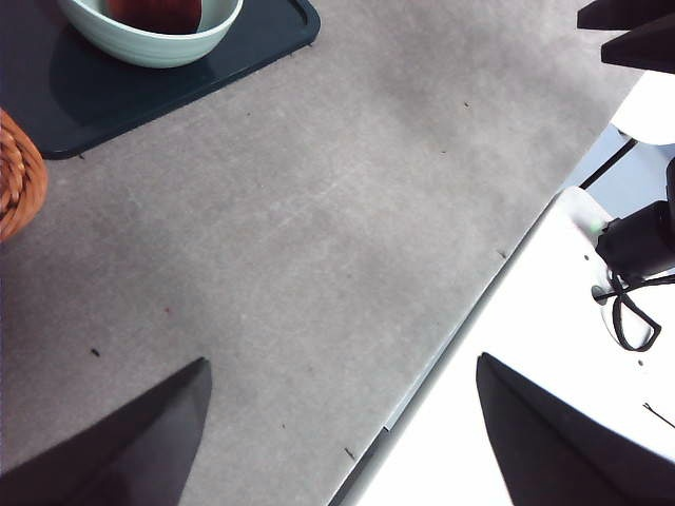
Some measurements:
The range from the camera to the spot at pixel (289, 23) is 410 mm.
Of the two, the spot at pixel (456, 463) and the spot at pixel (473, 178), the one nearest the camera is the spot at pixel (456, 463).
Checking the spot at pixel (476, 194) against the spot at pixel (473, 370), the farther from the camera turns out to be the spot at pixel (476, 194).
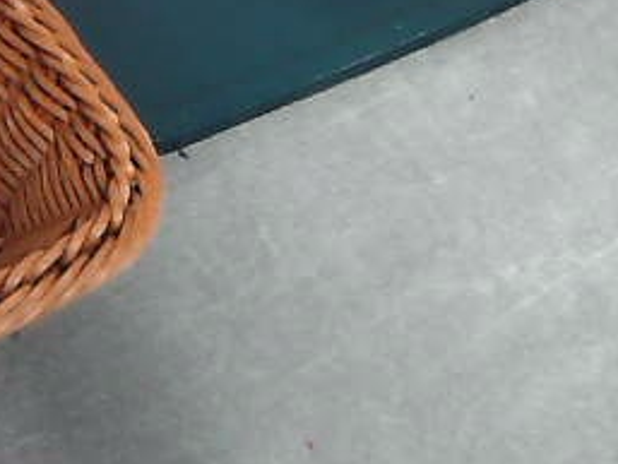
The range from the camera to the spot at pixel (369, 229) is 394 mm.
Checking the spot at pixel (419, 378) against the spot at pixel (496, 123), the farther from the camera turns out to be the spot at pixel (496, 123).
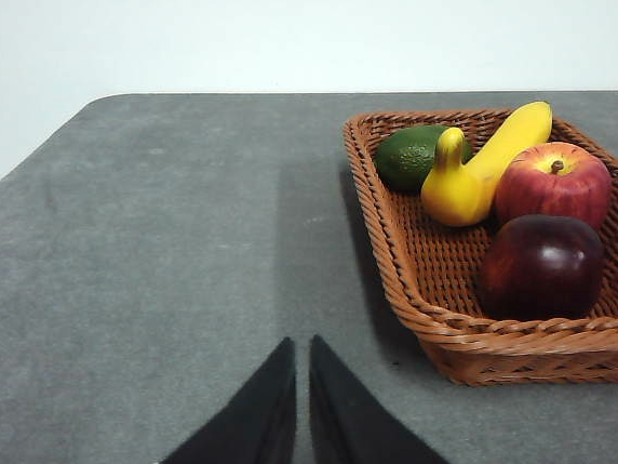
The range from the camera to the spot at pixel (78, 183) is 464 mm.
